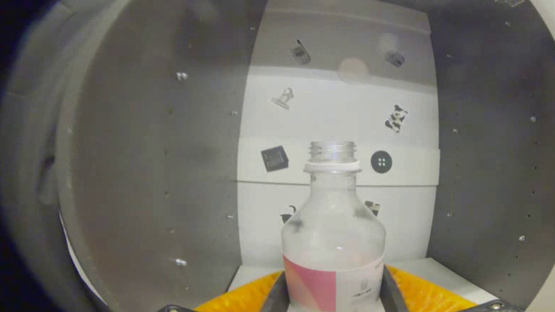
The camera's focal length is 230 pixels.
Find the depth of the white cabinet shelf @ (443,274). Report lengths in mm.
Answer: 257 millimetres or so.
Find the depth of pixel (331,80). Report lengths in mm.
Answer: 376 millimetres or so.
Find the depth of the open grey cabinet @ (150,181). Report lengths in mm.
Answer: 141 millimetres or so.
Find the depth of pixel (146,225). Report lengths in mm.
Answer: 131 millimetres or so.
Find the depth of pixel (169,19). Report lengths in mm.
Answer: 123 millimetres or so.
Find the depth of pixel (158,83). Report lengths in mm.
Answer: 138 millimetres or so.
